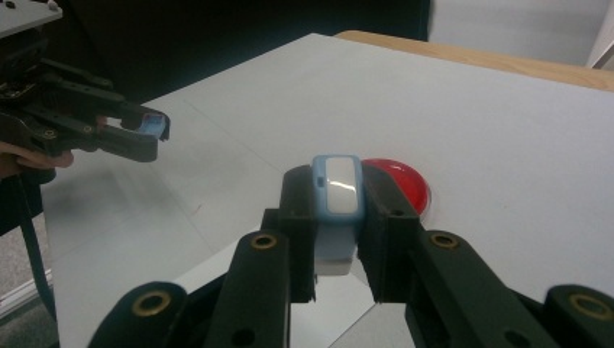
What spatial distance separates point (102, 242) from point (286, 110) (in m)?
0.239

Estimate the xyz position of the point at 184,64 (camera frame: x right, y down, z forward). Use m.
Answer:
(-0.308, -0.276, 0.794)

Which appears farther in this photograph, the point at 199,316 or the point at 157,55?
the point at 157,55

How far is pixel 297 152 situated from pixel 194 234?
126mm

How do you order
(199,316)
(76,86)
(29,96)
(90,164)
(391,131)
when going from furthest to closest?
(90,164), (391,131), (76,86), (29,96), (199,316)

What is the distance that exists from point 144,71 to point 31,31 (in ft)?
1.884

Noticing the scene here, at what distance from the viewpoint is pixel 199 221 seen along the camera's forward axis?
269 millimetres

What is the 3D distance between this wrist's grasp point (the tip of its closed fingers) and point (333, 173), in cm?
2.1

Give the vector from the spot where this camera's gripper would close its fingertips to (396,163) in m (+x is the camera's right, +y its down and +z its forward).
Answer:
(0.065, -0.015, 0.148)

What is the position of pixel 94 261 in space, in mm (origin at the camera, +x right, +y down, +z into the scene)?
(-171, 71, 252)

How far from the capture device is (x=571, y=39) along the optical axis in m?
1.281

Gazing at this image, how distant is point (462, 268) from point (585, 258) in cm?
19.4

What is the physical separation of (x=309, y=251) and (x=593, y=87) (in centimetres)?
45.1

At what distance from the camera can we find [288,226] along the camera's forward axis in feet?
0.241

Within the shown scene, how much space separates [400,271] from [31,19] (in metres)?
0.273

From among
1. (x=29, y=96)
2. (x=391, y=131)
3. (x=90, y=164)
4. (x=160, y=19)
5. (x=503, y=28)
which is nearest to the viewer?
(x=29, y=96)

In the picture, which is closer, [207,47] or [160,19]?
[160,19]

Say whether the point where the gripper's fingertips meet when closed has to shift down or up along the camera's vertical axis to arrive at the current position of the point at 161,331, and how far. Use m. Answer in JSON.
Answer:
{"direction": "down", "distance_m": 0.018}

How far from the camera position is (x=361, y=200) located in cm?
8.7

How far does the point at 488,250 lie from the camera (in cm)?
20.5

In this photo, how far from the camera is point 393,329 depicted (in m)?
0.177

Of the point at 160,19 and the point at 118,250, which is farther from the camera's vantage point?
the point at 160,19

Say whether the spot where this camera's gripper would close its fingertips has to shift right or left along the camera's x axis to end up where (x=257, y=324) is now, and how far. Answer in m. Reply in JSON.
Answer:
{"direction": "left", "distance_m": 0.016}

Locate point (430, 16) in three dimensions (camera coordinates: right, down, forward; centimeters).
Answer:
(63.0, -79.3, 158.4)

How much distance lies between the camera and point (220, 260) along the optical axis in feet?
0.765

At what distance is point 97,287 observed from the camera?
23.2 centimetres

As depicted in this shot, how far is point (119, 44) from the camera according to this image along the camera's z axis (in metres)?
0.687
